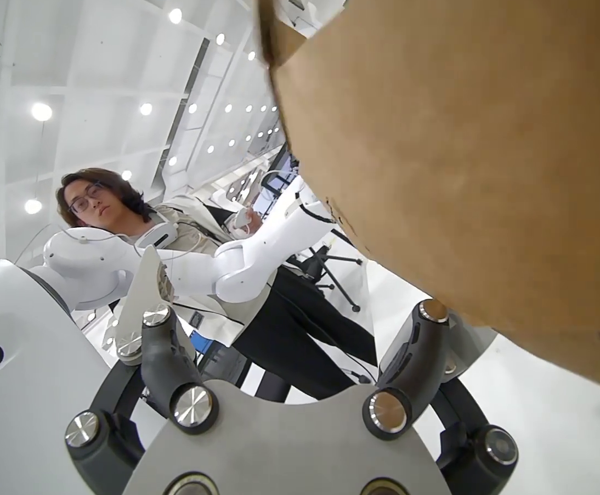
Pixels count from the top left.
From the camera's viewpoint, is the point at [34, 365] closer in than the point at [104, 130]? Yes
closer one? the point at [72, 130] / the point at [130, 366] point at [130, 366]
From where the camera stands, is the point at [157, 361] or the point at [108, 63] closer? point at [157, 361]
